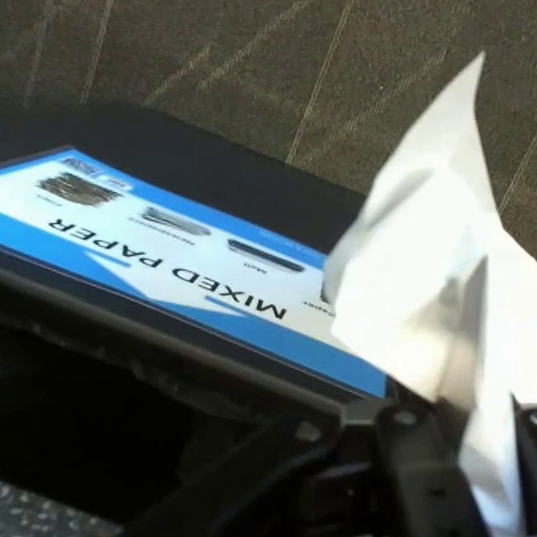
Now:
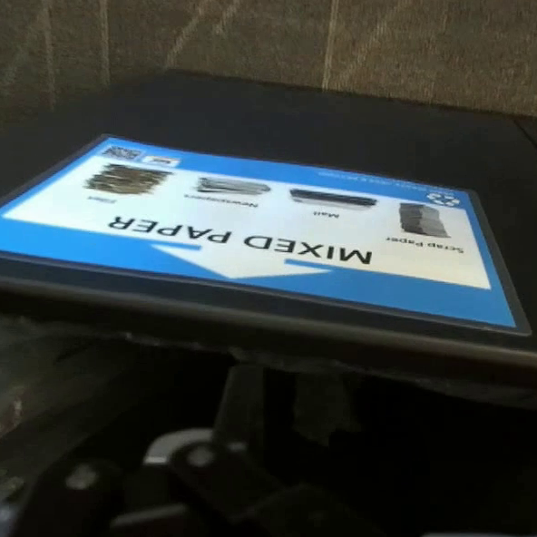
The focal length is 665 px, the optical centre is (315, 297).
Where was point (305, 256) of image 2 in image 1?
[224, 297]
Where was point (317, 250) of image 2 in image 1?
[238, 296]
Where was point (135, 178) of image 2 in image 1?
[86, 190]
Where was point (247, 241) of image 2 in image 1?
[175, 271]
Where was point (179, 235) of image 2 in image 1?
[113, 250]
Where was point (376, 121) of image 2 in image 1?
[326, 203]
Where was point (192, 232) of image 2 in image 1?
[126, 251]
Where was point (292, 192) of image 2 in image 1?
[229, 241]
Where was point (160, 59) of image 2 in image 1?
[140, 95]
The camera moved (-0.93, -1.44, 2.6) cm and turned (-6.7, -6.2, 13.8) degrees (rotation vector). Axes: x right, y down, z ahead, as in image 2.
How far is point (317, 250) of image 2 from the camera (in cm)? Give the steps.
In image 1: (238, 296)
Lens distortion: small
Corrected for the turn = (238, 296) rotated by (6.7, 6.2, -13.8) degrees = (302, 229)
Shift in y = 229 - 250 = -21 px
Pixels from centre = 229 - 297 = -68 px
Depth = (focal length × move down - pixels from centre × move ahead) / shift = (665 × (-1.44) - (-68) × 2.6) / (-21) = (-957.6 - (-176.8)) / (-21) = -780.8 / (-21) = 37.2 cm
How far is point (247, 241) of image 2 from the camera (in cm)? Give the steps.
In image 1: (175, 271)
Lens distortion: small
Corrected for the turn = (175, 271) rotated by (6.7, 6.2, -13.8) degrees = (236, 220)
Shift in y = 220 - 241 = -21 px
Pixels from centre = 220 - 297 = -77 px
Depth = (focal length × move down - pixels from centre × move ahead) / shift = (665 × (-1.44) - (-77) × 2.6) / (-21) = (-957.6 - (-200.2)) / (-21) = -757.4 / (-21) = 36.1 cm
